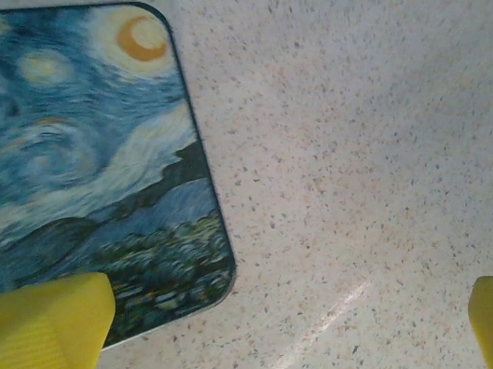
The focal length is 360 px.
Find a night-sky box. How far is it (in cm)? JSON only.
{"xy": [89, 161], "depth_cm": 13.3}
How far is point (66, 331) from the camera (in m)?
0.076
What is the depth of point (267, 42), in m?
0.255
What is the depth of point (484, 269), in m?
0.282
